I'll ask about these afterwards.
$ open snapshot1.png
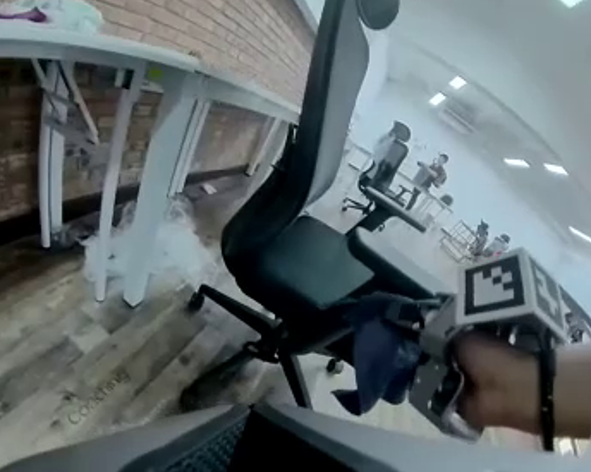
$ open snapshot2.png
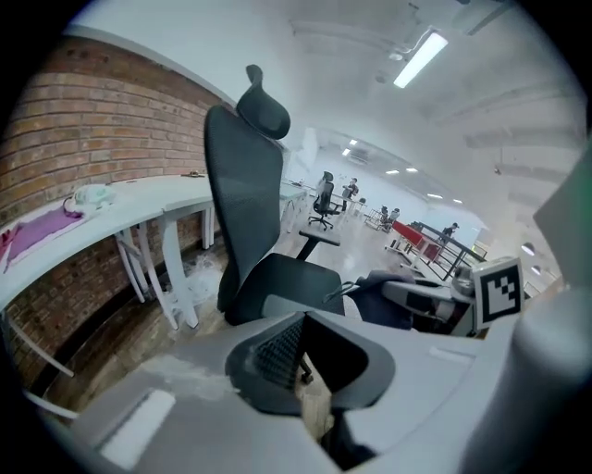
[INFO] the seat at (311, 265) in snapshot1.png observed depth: 60.4 centimetres.
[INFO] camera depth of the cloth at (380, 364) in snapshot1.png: 27.0 centimetres.
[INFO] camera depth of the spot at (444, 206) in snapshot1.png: 477.6 centimetres.
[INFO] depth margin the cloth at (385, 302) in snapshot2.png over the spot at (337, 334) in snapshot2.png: 10.8 centimetres.
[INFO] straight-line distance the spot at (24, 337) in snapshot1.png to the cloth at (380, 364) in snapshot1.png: 85.6 centimetres.
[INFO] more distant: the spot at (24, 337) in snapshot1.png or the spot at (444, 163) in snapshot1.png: The spot at (444, 163) in snapshot1.png.
